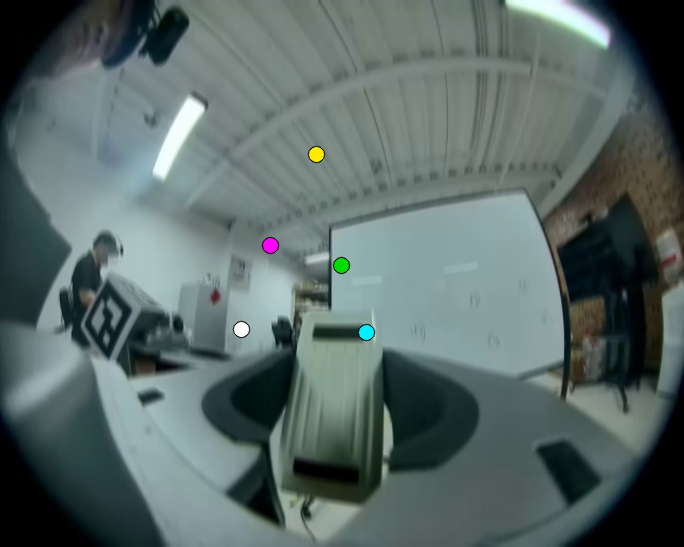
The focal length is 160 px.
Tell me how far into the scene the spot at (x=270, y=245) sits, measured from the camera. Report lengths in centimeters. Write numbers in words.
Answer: Three hundred fourteen centimetres
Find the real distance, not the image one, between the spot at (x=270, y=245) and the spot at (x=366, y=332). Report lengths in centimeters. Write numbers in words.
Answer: Three hundred forty-four centimetres
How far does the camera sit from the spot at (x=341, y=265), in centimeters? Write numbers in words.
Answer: Eighty-six centimetres
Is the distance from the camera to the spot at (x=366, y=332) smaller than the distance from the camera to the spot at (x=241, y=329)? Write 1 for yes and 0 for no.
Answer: 1
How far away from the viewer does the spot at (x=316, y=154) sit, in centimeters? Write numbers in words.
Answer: One hundred fifty centimetres
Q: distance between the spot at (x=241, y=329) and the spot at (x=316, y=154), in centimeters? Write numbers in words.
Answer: Two hundred seventy-one centimetres
